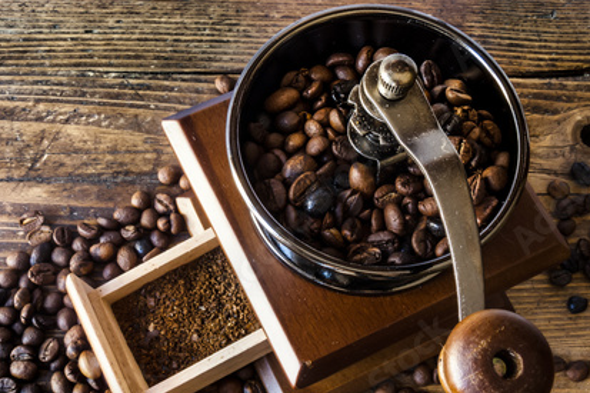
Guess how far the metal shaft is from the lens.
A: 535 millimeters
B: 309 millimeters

B

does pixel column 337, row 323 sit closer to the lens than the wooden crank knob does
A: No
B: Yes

A

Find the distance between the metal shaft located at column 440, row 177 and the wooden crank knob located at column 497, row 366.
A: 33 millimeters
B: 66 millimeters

B

